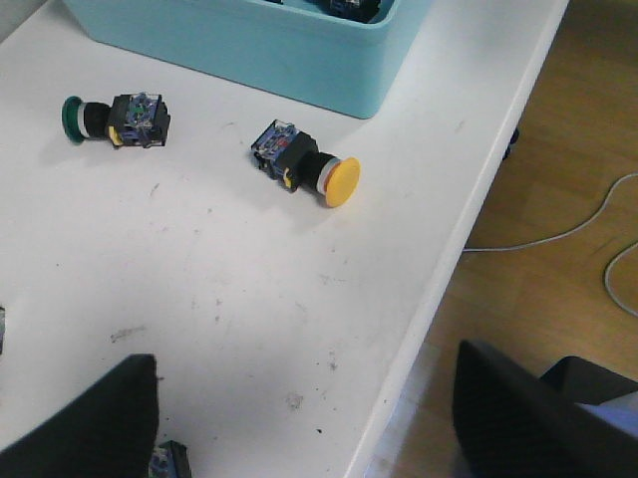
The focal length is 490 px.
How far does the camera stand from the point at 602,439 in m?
0.069

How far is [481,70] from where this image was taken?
1.343 ft

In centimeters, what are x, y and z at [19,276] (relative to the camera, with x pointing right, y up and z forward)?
(-22.2, -4.4, 36.5)

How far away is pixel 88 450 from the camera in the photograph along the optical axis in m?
0.075

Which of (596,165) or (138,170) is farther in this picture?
(596,165)

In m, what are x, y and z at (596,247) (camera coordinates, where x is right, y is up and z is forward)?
(0.729, -0.080, 1.296)

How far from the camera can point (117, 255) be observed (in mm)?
367

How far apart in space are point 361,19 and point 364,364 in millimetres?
302

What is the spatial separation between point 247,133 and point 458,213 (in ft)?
0.593

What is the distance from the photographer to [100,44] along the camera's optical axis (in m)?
0.467

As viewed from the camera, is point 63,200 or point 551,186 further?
point 551,186

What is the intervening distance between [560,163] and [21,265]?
56.12 inches

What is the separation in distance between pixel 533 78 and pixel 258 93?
23.1 centimetres

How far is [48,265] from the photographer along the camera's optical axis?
14.44 inches

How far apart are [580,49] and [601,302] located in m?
0.868

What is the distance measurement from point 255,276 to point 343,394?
101mm

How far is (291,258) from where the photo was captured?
0.353m

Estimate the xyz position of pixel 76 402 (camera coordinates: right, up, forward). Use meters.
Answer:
(-0.041, -0.031, 0.083)

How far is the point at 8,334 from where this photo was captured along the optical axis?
34.4 cm

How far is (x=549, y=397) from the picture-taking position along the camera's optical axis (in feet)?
0.261

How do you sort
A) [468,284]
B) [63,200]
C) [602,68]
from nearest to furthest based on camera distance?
[63,200] → [468,284] → [602,68]

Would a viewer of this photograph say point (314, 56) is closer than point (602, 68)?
Yes

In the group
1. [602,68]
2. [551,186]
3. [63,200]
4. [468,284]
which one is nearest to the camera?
[63,200]
